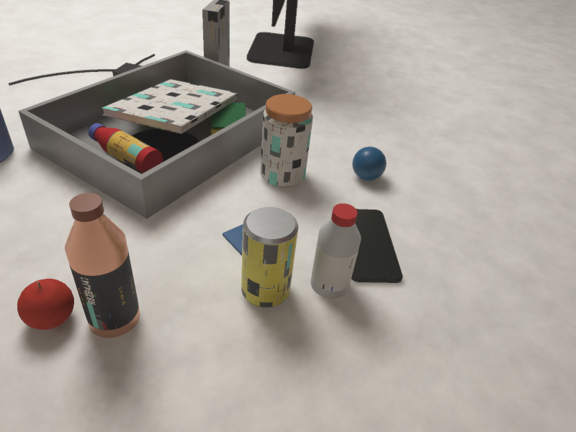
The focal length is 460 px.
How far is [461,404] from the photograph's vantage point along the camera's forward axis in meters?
0.524

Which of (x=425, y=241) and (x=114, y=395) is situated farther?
(x=425, y=241)

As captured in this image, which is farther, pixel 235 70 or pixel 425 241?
pixel 235 70

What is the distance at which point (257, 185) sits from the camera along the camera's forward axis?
80.7 centimetres

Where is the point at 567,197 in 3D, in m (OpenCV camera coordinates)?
(0.517, -0.034, 0.859)

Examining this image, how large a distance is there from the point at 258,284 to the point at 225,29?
0.700m

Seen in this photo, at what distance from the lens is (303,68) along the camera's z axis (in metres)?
1.214

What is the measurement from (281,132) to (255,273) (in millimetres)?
266

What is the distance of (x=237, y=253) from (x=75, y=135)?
1.421 feet

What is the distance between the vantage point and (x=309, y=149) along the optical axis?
91.2cm

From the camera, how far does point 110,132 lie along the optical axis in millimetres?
778

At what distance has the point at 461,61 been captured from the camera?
135.1cm

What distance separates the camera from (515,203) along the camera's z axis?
0.831 metres

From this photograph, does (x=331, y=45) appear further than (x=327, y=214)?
Yes

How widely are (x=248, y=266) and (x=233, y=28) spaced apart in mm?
1054

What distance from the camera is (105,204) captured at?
734 mm

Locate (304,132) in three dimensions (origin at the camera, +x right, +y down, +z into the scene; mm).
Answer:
(26, -133, 744)
